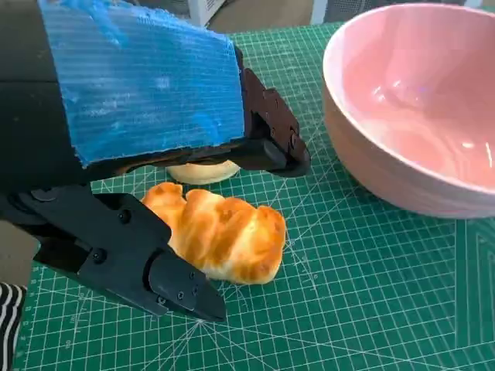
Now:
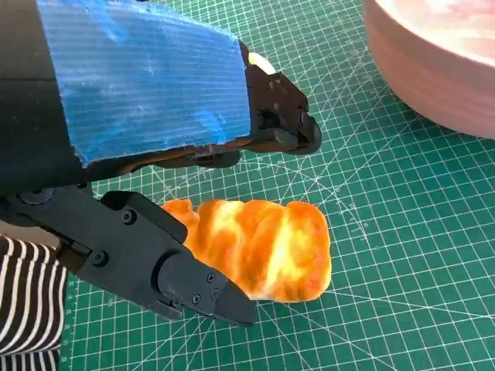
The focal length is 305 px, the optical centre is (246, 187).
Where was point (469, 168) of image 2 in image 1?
[399, 232]
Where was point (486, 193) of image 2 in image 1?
[410, 254]
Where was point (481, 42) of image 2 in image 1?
[409, 130]
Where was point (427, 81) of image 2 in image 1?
[368, 165]
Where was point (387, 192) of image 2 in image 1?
[334, 248]
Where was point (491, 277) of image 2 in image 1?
[411, 326]
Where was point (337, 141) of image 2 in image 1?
[295, 199]
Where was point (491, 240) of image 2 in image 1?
[413, 295]
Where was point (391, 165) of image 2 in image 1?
[339, 224]
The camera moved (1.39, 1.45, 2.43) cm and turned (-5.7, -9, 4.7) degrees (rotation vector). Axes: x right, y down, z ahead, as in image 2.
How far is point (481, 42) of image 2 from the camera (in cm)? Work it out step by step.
Same point in image 1: (409, 130)
Lens distortion: small
Without the rotation = (409, 130) rotated by (5.7, 9, -4.7) degrees = (475, 73)
Shift in y = 73 − 42 = 31 px
Pixels from centre = 73 − 187 = -114 px
Depth = (focal length × move down − pixels from centre × move ahead) / shift = (305 × 1.45 − (-114) × 2.43) / 31 = (442.25 − (-277.02)) / 31 = 719.27 / 31 = 23.2 cm
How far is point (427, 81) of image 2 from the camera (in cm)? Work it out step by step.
Same point in image 1: (368, 165)
Lens distortion: small
Without the rotation = (368, 165) rotated by (5.7, 9, -4.7) degrees = (426, 118)
Shift in y = 118 − 81 = 37 px
Pixels from centre = 118 − 187 = -69 px
Depth = (focal length × move down − pixels from centre × move ahead) / shift = (305 × 1.45 − (-69) × 2.43) / 37 = (442.25 − (-167.67)) / 37 = 609.92 / 37 = 16.5 cm
